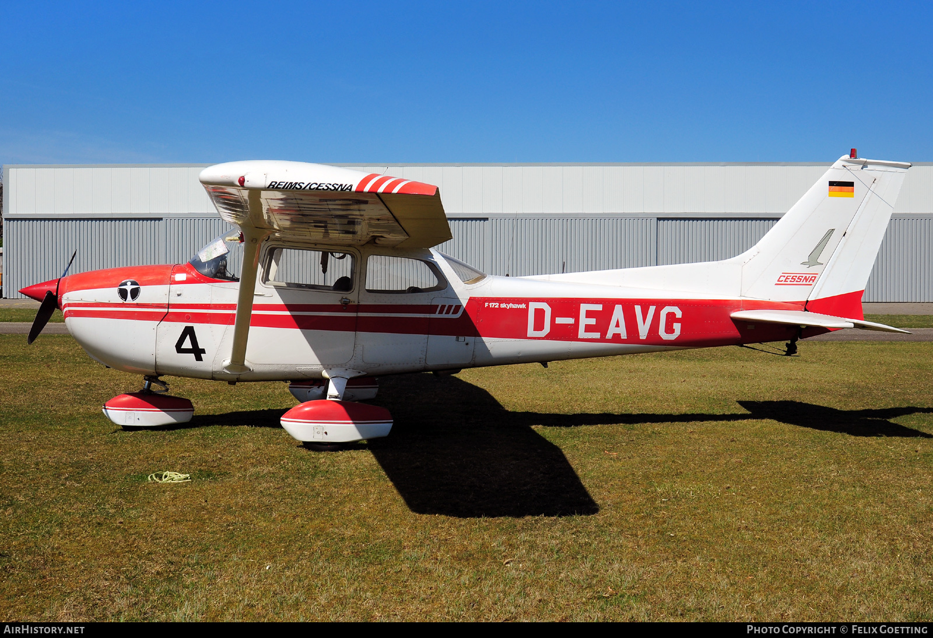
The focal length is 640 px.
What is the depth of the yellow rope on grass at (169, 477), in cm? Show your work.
Edges: (147, 477), (189, 476)
True size ≈ 34.7 cm
Size in pixels = √((189 - 147)² + (477 - 476)²) = 42 px
Depth = focal length × true size / size in pixels = 640 × 34.7 / 42 = 528.8 cm
